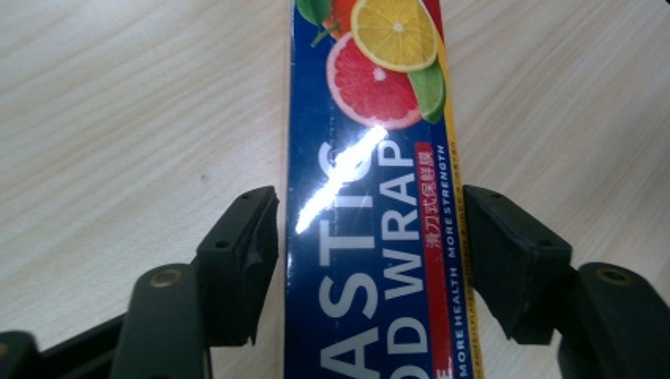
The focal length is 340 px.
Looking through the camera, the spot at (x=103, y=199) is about 0.126 meters away.
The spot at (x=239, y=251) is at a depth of 0.068 meters.
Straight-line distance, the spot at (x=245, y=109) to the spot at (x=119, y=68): 0.053 meters.
